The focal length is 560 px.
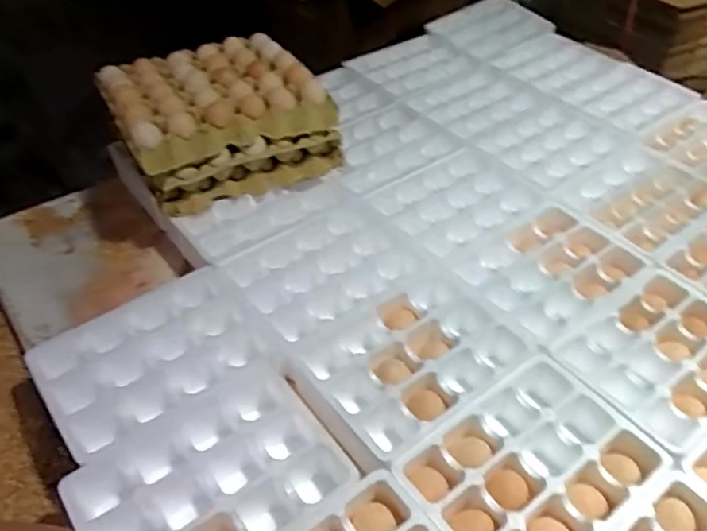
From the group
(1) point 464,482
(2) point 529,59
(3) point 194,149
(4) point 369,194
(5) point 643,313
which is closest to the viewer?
(1) point 464,482

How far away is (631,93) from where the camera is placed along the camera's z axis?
111.9 cm

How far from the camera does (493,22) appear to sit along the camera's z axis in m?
1.295

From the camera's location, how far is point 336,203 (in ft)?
2.884

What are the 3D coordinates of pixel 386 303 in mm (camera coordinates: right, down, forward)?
(44, 50, 732)

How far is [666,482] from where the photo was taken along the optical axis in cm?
54.0

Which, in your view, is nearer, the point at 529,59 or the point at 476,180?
the point at 476,180

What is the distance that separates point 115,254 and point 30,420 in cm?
27.9

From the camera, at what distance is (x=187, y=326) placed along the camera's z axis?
2.294 feet

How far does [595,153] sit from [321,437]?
701mm

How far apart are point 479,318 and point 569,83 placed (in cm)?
68.5

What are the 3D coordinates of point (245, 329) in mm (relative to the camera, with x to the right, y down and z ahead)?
(-132, 80, 700)

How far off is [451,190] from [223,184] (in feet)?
1.148

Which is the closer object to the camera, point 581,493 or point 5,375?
point 581,493

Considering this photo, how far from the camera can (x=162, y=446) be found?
0.597m

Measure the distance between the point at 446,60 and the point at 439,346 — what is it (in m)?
0.699

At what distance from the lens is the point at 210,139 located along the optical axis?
799 mm

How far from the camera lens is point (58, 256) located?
0.902 m

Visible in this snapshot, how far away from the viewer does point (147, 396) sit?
63.2 cm

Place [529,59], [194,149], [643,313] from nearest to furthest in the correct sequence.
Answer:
[643,313] → [194,149] → [529,59]

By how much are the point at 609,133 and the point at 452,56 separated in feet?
1.187

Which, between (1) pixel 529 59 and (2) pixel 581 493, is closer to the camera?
(2) pixel 581 493

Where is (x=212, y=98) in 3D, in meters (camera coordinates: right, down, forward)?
(-0.197, -0.232, 0.833)
